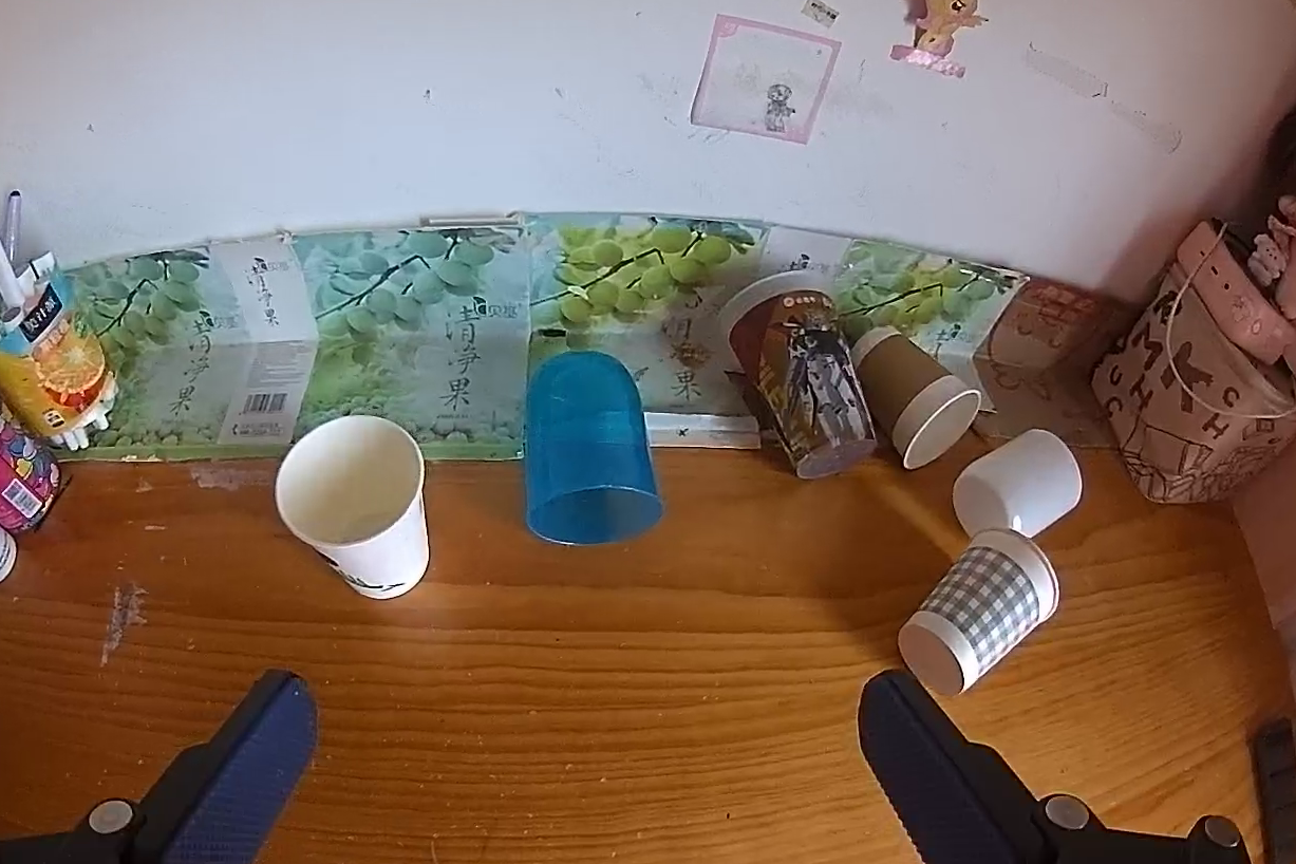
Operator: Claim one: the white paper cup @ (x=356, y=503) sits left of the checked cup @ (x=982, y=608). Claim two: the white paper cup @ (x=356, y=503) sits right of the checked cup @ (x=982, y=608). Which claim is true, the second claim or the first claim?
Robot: the first claim
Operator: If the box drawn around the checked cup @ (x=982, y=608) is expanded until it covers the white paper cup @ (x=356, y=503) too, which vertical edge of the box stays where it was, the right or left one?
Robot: right
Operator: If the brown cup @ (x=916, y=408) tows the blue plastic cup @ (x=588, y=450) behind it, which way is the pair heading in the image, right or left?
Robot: right
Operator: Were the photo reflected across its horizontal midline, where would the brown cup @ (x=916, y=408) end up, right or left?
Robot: right
